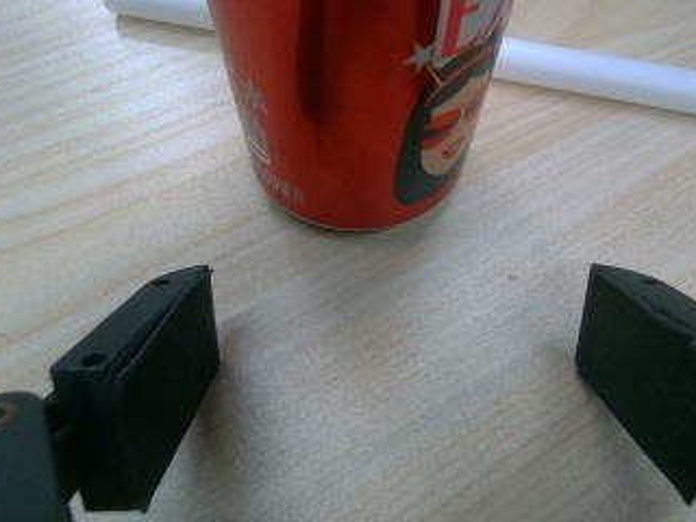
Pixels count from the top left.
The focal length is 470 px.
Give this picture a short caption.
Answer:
Red can beyond an open gripper
distance from camera to the can at (x=366, y=112)? No need to be exact.
Answer:
82 mm
What depth would a depth sensor at the camera report for the point at (x=651, y=83)? No need to be exact.
Answer:
133 mm
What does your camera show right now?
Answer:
A red can with a cartoon face printed on it stands on a light wood-grain surface, beyond my two open black gripper fingers.
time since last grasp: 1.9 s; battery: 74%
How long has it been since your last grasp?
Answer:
It has been 1.9 seconds since my last grasp.
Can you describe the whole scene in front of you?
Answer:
My black gripper fingers are open at the left and right, over a pale wood-grain surface. Beyond them stands a red can decorated with stars and a dark-haired cartoon face, its top cut off by the edge of the view. Behind the can, something long, thin and white lies across the surface.
How far apart are the point at (x=651, y=83) and the can at (x=366, y=112) in real space, point to point? No need to be exact.
Answer:
103 mm
